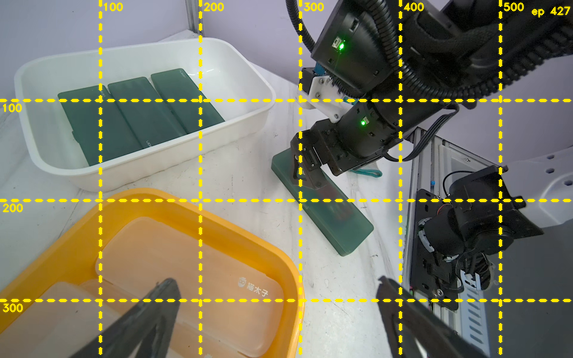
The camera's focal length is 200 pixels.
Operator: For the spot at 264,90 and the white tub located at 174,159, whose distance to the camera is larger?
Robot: The spot at 264,90
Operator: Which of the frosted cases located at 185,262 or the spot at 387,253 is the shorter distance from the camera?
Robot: The frosted cases located at 185,262
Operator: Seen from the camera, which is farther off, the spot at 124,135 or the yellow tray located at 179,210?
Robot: The spot at 124,135
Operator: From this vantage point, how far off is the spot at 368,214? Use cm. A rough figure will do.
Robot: 37 centimeters
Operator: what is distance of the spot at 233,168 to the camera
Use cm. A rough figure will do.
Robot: 37 centimeters
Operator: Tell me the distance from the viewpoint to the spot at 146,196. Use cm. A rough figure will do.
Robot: 24 centimeters
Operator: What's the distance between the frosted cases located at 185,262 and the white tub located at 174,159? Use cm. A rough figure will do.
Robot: 16 centimeters
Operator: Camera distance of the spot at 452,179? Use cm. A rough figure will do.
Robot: 47 centimeters
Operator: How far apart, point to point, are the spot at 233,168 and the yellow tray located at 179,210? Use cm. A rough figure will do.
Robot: 14 centimeters
